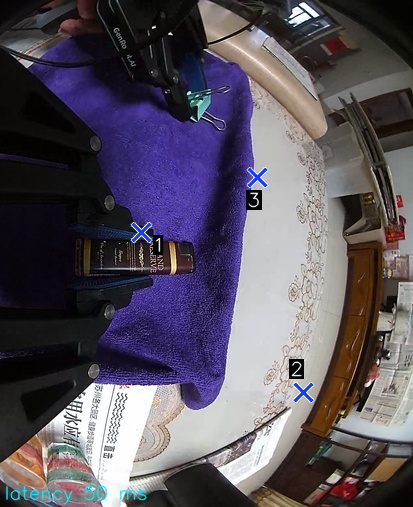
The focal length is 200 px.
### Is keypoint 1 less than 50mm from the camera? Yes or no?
No

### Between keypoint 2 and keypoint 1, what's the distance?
About 1615mm, straight-line.

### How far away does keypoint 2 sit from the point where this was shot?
Estimated at 1036mm.

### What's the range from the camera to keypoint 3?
The depth is 201mm.

